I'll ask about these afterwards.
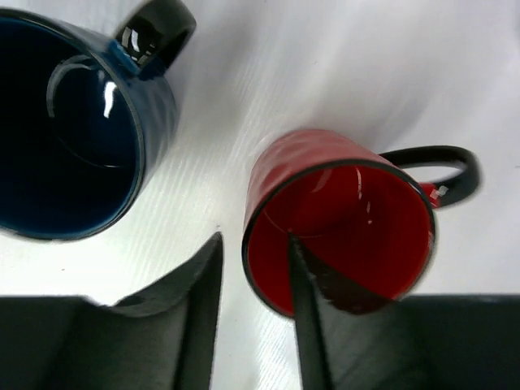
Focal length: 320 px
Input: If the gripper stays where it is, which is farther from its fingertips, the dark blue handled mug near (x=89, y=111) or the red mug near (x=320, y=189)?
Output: The dark blue handled mug
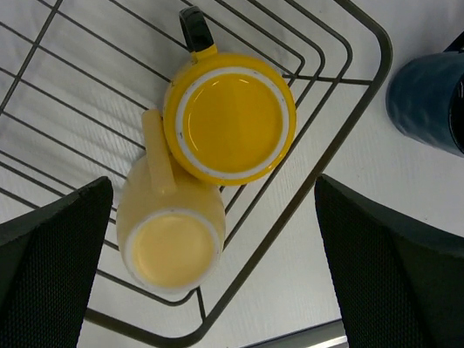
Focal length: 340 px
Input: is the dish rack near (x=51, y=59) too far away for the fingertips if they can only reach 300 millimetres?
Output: No
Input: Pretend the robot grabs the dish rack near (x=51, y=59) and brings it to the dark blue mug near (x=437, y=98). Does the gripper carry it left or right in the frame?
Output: Right
